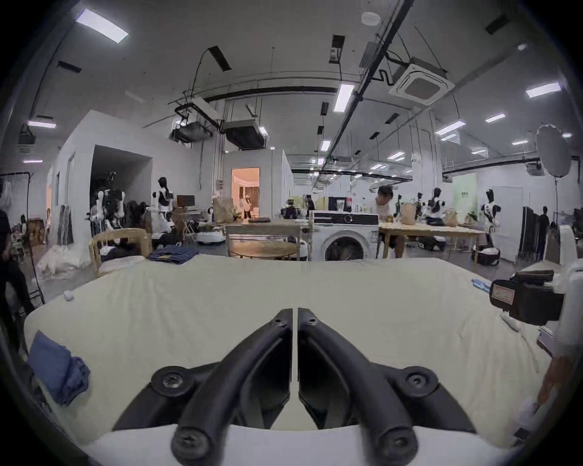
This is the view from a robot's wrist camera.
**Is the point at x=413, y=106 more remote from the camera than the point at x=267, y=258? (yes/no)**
yes

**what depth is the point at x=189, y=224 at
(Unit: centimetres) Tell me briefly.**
Close to 399 centimeters.

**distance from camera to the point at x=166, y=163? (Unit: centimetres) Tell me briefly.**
406 centimeters or so.

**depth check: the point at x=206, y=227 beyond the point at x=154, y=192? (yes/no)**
yes

